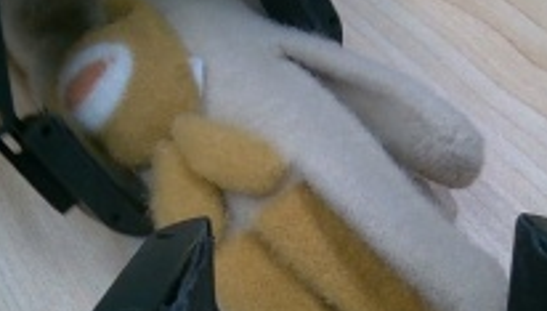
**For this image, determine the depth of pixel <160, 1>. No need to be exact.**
0.17 metres.

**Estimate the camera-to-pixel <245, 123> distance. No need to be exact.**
The camera is 0.14 metres from pixel <245, 123>.

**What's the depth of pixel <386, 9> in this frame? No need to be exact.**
It's roughly 0.22 metres from the lens.

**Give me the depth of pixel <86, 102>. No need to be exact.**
Looks like 0.15 metres.

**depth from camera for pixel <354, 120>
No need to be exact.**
0.15 metres from the camera.

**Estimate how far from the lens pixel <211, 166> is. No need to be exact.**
It's about 0.14 metres away.

